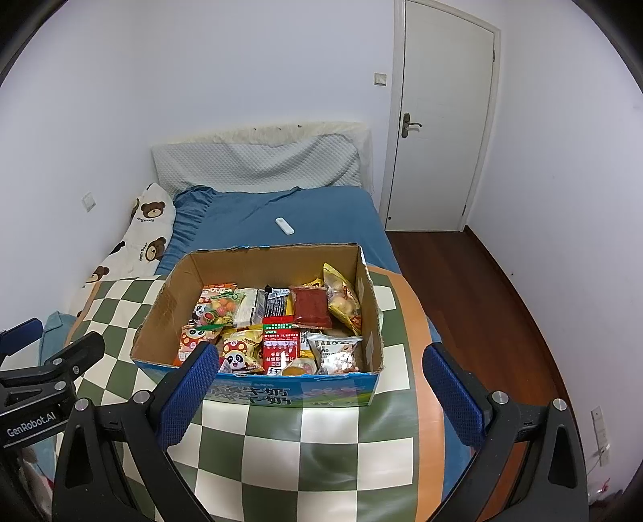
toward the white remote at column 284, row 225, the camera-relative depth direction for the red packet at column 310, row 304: farther
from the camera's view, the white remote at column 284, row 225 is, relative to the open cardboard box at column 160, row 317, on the right.
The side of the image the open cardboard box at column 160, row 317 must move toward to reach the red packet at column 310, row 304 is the right.
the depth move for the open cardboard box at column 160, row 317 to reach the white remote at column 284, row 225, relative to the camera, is farther
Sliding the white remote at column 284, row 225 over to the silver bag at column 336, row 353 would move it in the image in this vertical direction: down.
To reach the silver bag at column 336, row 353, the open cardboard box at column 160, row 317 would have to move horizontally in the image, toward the right.
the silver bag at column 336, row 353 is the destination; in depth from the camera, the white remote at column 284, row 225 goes closer
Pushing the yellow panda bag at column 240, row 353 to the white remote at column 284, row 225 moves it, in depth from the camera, farther
